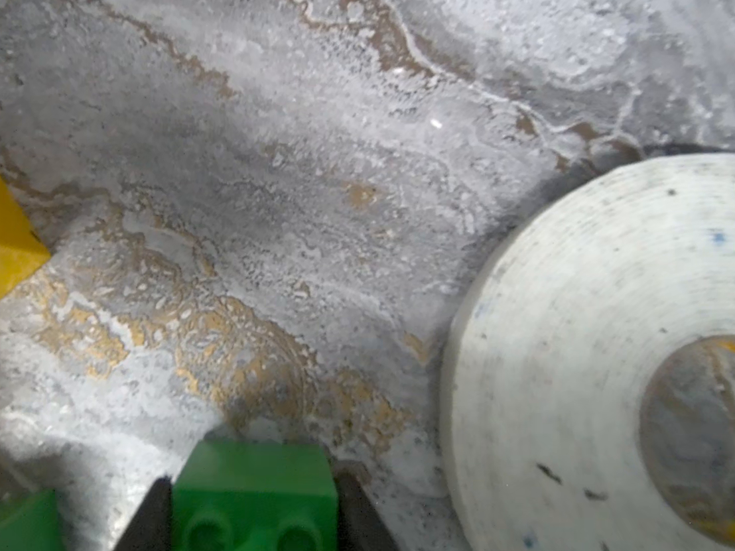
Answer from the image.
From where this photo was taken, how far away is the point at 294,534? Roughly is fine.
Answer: ~84 mm
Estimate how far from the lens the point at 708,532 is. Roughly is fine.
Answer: ~120 mm
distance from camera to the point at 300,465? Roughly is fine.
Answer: ~100 mm
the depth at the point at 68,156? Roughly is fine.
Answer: ~110 mm
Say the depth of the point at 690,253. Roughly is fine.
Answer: ~126 mm
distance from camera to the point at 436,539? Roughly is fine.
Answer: ~119 mm
